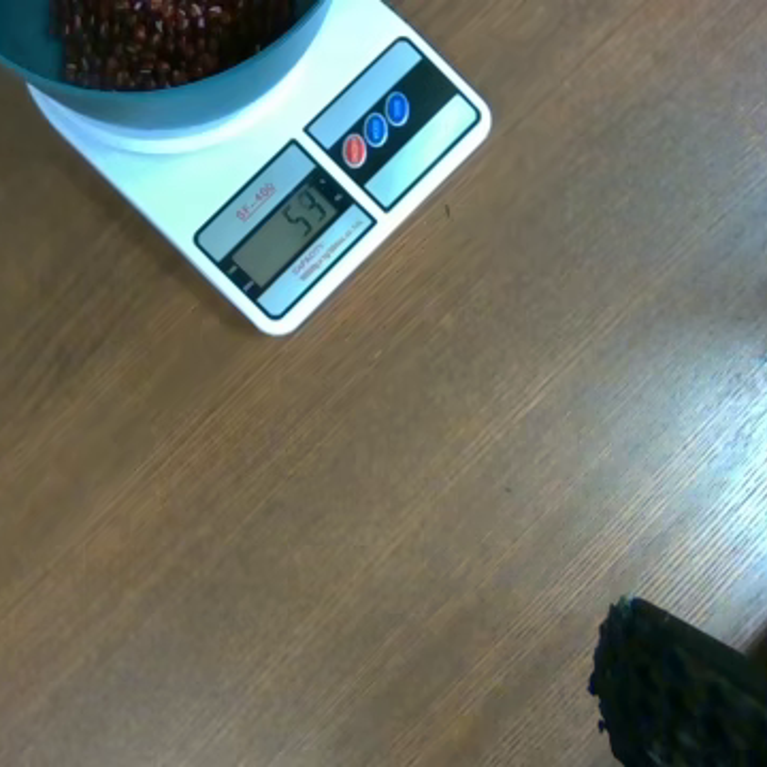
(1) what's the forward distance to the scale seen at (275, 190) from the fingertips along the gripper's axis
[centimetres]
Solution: Depth-wise, along the approach, the scale seen at (275, 190) lies in front of the fingers by 25.9 cm.
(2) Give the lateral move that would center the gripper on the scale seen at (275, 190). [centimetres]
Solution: Measured left/right from the fingertips, the scale seen at (275, 190) sits 0.6 cm left.
